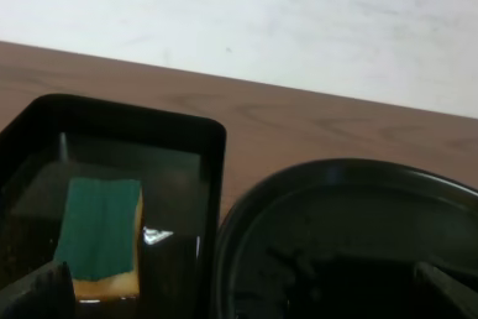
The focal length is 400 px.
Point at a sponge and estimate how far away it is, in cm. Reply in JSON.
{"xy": [103, 219], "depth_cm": 28.7}
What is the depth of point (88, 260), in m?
0.258
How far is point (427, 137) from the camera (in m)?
0.559
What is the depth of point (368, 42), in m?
0.591
